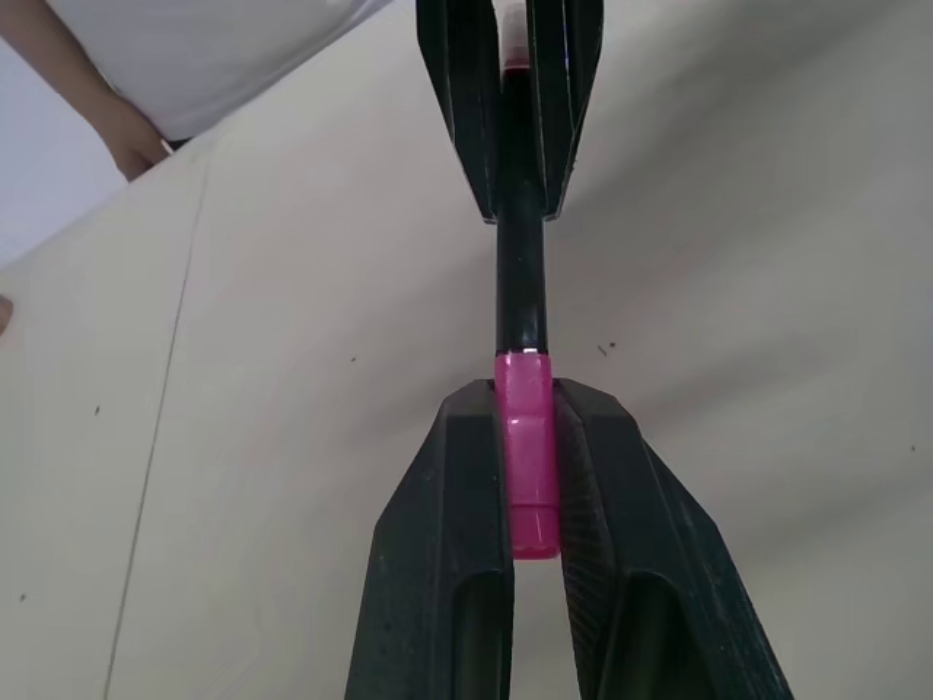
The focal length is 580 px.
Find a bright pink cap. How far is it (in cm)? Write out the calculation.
Position in the image: (522, 372)
Endpoints: (521, 354), (534, 559)
Span in pixels = sqrt((534 - 521)^2 + (559 - 354)^2) = 205 px
Actual span ≈ 3.2 cm
Distance = focal length * actual span / span in pixels = 580 * 3.2 / 205 = 9.1 cm
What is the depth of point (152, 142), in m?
0.637
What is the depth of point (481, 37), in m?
0.105
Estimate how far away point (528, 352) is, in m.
0.097
